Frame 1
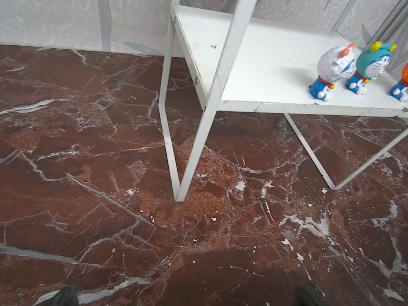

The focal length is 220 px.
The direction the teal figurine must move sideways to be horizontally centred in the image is left.
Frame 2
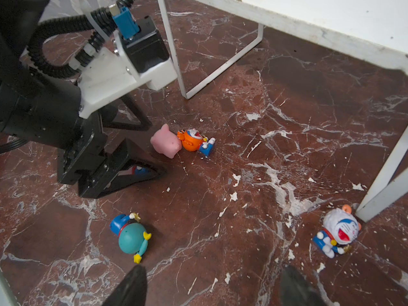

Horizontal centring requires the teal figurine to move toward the right.
